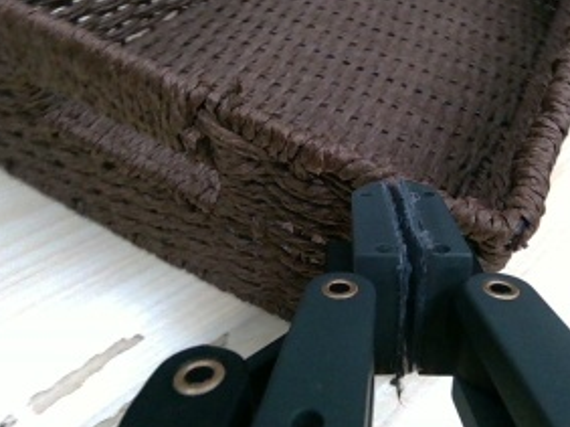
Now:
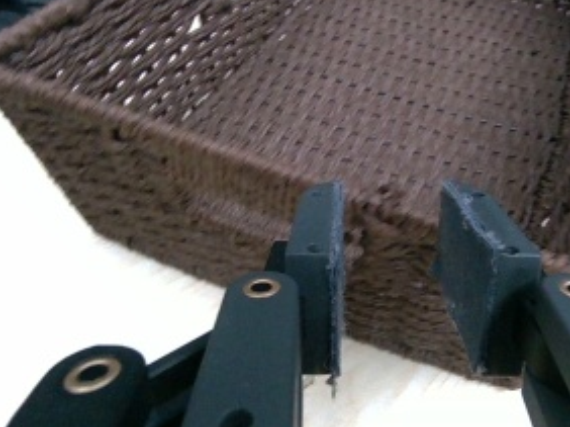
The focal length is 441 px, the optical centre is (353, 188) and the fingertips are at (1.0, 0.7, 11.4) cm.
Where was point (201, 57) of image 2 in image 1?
out of view
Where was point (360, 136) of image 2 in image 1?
[297, 94]
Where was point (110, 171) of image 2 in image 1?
out of view
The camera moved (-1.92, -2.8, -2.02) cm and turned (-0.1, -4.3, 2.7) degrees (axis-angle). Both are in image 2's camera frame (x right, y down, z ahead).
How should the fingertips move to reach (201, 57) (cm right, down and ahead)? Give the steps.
In image 1: out of view, so can't triangulate
Depth ≈ 30.0 cm
Right of the camera ≈ -10.5 cm
Down from the camera ≈ -9.0 cm
From the fingertips = (right, down, depth) - fingertips = (-10.5, -9.0, 30.0) - (1.0, 0.7, 11.4) = (-11.5, -9.7, 18.6) cm
Between the fingers? no
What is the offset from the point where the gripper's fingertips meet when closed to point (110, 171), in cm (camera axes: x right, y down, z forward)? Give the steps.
In image 1: out of view, so can't triangulate
Depth ≈ 19.0 cm
Right of the camera = (x - centre x) × depth / focal length = (110 - 353) × 19.0 / 441 = -10.5 cm
Down from the camera = (y - centre y) × depth / focal length = (171 - 188) × 19.0 / 441 = -0.7 cm
From the fingertips = (right, down, depth) - fingertips = (-10.5, -0.7, 19.0) - (1.0, 0.7, 11.4) = (-11.5, -1.4, 7.6) cm
Between the fingers? no
